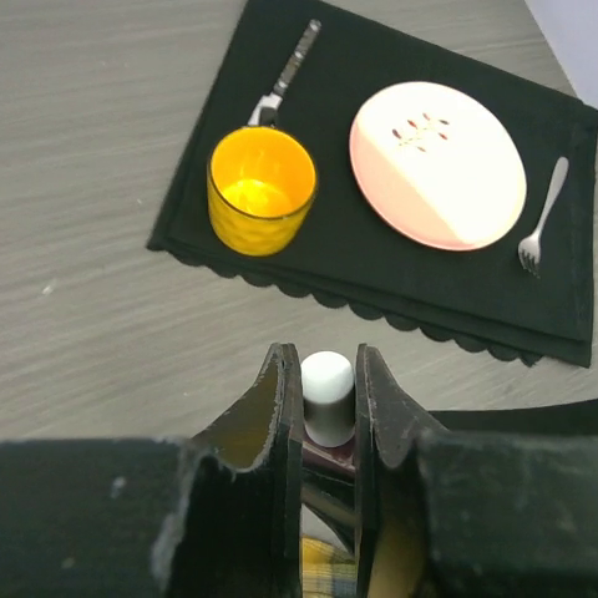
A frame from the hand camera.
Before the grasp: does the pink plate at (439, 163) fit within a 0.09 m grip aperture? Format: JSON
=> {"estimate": false}
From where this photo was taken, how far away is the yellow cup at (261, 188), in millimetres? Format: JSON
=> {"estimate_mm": 471}
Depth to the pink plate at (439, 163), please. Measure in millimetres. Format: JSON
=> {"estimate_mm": 540}
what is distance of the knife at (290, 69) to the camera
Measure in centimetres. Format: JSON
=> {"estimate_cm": 52.8}
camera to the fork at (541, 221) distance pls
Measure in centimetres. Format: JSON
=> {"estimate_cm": 55.8}
